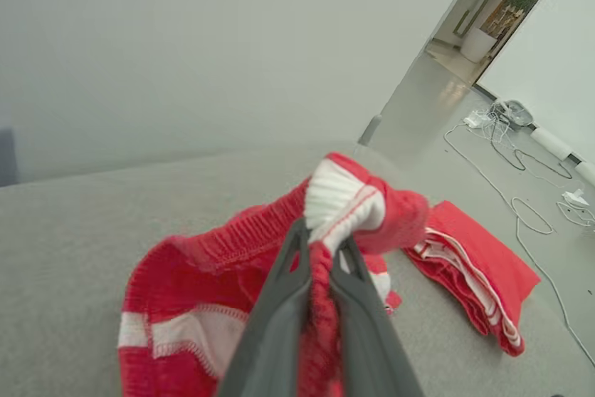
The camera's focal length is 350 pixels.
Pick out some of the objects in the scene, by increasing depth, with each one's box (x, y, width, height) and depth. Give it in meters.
folded red cloth: [404, 202, 135, 154], 0.379 m
white tube: [531, 127, 41, 33], 3.119 m

